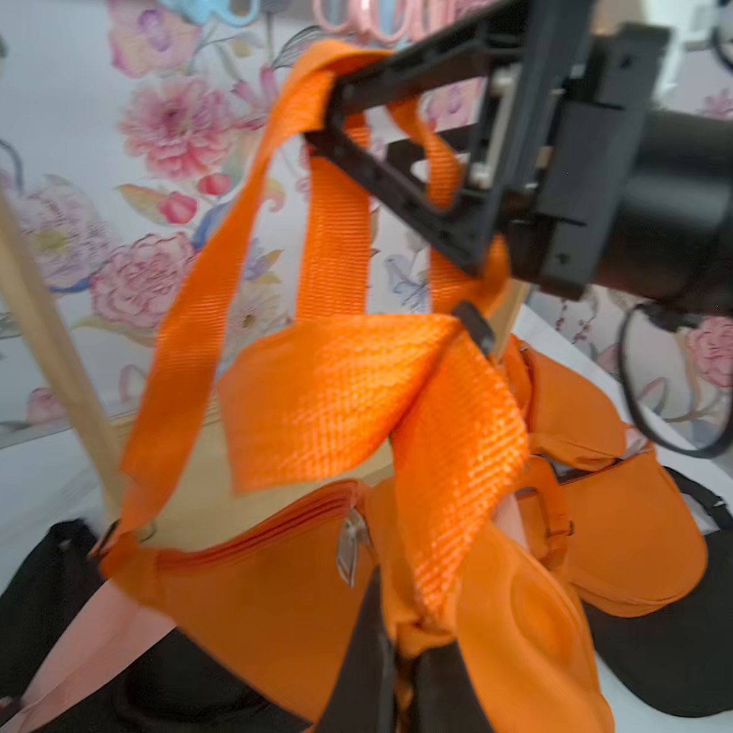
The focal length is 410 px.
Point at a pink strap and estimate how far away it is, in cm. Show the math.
Pixel: (116, 627)
Edge pixels: (57, 641), (97, 689)
Span in the image = sqrt((97 - 57)^2 + (689 - 641)^2) = 62 px
Real span ≈ 4.7 cm
Depth = focal length * real span / span in the image = 410 * 4.7 / 62 = 31.1 cm
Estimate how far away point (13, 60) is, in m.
0.369
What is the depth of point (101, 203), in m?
0.469
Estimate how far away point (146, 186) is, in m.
0.483
